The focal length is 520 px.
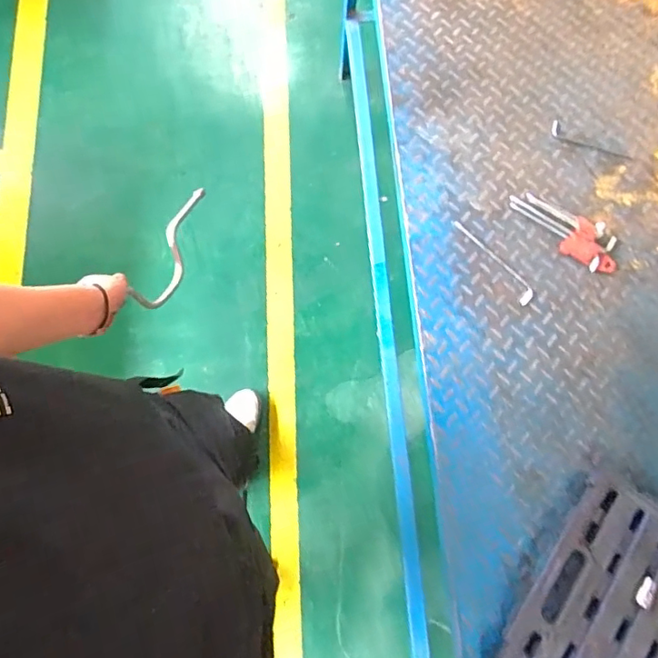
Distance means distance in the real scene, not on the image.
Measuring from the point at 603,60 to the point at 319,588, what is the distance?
148.3 centimetres

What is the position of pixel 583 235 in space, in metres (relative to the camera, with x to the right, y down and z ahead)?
(0.453, -0.166, 0.922)

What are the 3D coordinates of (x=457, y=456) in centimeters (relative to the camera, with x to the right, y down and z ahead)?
(21.0, 20.9, 84.5)

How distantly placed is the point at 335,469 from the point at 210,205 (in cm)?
92.2

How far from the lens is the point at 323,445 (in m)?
1.588

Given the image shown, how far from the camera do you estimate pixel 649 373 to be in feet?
2.937

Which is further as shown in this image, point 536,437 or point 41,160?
point 41,160

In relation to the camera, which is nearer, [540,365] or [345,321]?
[540,365]

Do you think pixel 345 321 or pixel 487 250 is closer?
pixel 487 250

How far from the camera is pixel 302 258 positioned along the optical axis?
169.4 centimetres

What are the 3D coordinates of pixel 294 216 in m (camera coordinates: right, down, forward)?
(-0.118, -0.378, 1.741)

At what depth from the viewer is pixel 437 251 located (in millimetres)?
933

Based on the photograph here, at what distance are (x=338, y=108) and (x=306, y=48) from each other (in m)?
0.356

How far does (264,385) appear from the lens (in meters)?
1.551

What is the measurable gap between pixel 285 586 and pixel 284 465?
32.1 centimetres

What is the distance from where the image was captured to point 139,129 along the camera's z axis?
5.815 feet

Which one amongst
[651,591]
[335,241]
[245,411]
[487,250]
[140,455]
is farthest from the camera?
[335,241]

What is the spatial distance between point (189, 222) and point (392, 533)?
1.149 metres

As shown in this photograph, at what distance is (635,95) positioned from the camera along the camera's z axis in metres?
1.024

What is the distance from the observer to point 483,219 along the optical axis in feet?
3.106

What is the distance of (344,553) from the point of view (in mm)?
1512

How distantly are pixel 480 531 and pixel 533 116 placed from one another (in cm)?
77.0

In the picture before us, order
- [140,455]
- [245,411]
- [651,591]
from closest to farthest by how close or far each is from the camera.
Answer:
[140,455], [651,591], [245,411]
